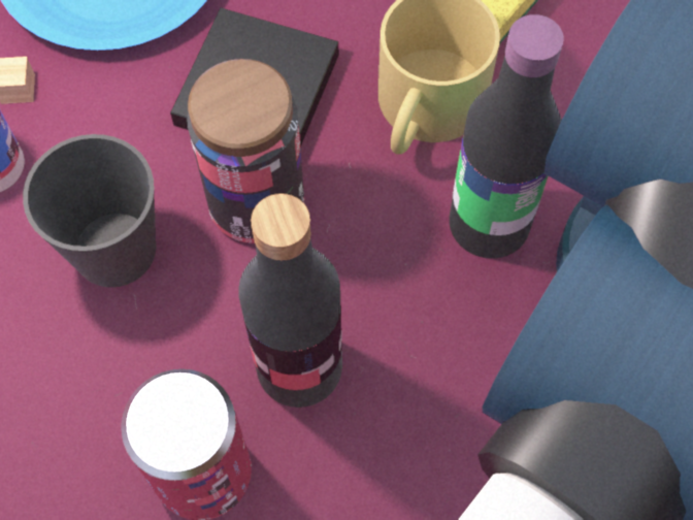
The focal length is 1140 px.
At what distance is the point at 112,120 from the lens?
878mm

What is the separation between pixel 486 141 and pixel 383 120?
0.190 metres

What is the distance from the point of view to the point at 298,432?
30.56 inches

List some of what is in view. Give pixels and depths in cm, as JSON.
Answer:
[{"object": "jar", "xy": [243, 141], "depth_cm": 70.7}, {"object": "mug", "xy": [435, 56], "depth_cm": 89.5}]

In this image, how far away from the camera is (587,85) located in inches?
16.96

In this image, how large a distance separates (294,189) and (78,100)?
21.1 cm

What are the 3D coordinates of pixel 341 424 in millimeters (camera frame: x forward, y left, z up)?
(779, 3, -112)

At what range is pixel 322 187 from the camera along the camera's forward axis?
0.853 metres

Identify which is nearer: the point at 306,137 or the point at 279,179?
the point at 279,179

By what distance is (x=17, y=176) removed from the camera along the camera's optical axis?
0.855m

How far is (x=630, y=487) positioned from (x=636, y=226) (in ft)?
0.324

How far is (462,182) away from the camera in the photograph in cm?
76.0

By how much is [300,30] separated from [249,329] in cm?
30.0

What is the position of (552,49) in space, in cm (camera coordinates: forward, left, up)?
(62.7, -11.3, 11.5)

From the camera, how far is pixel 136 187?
79.8cm

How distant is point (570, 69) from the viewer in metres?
0.894

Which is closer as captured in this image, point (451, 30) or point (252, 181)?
point (252, 181)
